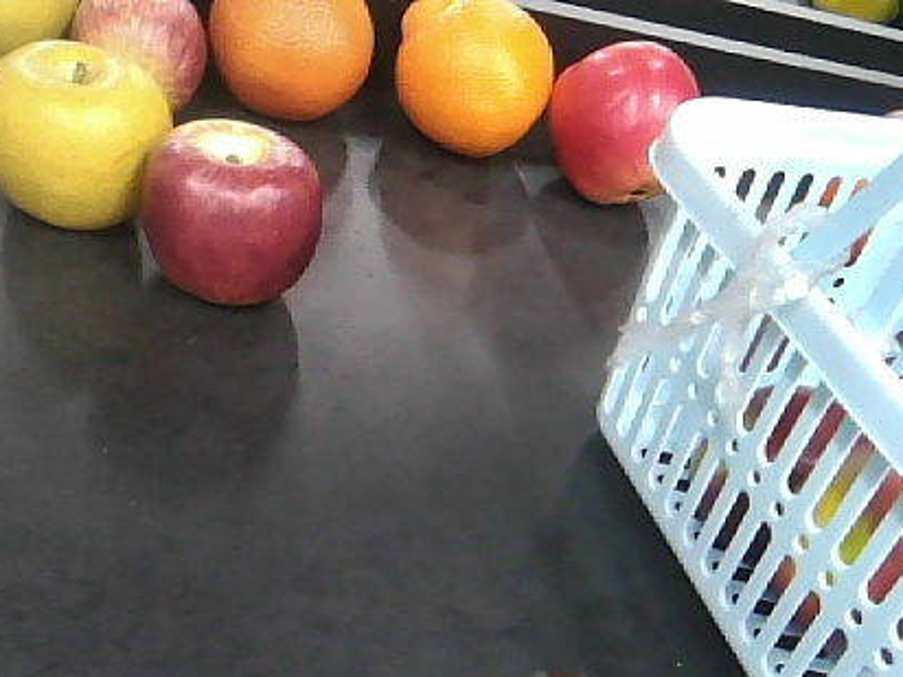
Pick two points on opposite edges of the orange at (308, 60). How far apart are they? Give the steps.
True size ≈ 8.8 cm
Endpoints: (215, 60), (371, 60)
Size in pixels = 371 − 215 = 156 px
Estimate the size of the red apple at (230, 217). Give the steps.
True size ≈ 8.2 cm
Endpoints: (217, 303), (245, 123)
Size in pixels = √((245 − 217)² + (303 − 123)²) = 182 px
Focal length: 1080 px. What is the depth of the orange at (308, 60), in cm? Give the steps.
Depth = focal length × true size ÷ size in pixels = 1080 × 8.8 ÷ 156 = 60.9 cm
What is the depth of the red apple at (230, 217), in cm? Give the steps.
Depth = focal length × true size ÷ size in pixels = 1080 × 8.2 ÷ 182 = 48.7 cm
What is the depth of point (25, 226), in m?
0.508
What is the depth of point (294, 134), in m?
0.647
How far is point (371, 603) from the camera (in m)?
0.406
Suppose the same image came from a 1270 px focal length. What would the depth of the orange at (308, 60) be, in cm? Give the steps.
Depth = focal length × true size ÷ size in pixels = 1270 × 8.8 ÷ 156 = 71.6 cm
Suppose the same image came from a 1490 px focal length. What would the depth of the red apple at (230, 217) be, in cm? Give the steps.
Depth = focal length × true size ÷ size in pixels = 1490 × 8.2 ÷ 182 = 67.1 cm
